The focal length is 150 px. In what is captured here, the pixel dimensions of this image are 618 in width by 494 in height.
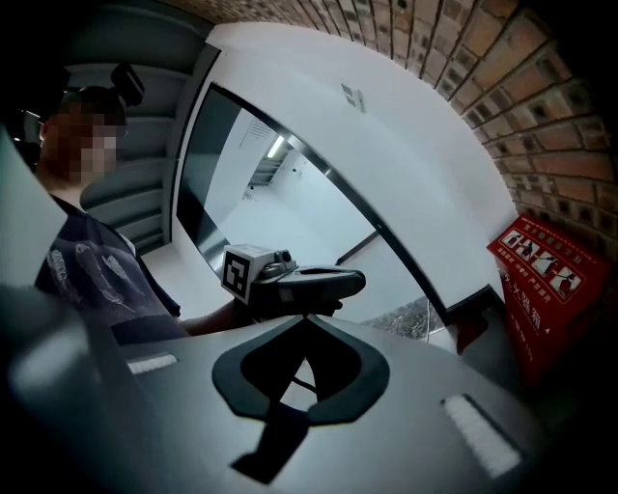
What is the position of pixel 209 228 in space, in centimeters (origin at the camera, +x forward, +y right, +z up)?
(189.7, -144.2, 24.1)

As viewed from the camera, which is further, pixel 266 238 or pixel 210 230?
pixel 266 238

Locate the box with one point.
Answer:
[545,281]

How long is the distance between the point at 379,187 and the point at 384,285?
149.6 cm

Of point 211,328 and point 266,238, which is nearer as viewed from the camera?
point 211,328

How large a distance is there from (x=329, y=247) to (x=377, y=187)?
361.7 cm

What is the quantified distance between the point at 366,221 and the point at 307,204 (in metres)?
1.667

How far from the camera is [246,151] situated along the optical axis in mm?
1901

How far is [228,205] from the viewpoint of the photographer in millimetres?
2606

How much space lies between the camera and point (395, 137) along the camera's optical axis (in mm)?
495

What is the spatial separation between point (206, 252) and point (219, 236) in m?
0.340

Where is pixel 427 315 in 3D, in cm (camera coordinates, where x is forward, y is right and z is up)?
(87.4, 93.1, -54.8)

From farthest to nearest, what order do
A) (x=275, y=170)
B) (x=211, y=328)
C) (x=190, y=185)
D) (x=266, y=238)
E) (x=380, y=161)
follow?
(x=275, y=170) → (x=266, y=238) → (x=190, y=185) → (x=380, y=161) → (x=211, y=328)

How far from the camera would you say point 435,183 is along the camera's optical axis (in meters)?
0.498

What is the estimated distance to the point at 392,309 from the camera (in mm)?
1256

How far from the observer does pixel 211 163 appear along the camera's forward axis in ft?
4.950

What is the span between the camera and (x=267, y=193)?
4.127 metres

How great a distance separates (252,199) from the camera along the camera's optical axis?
11.598ft
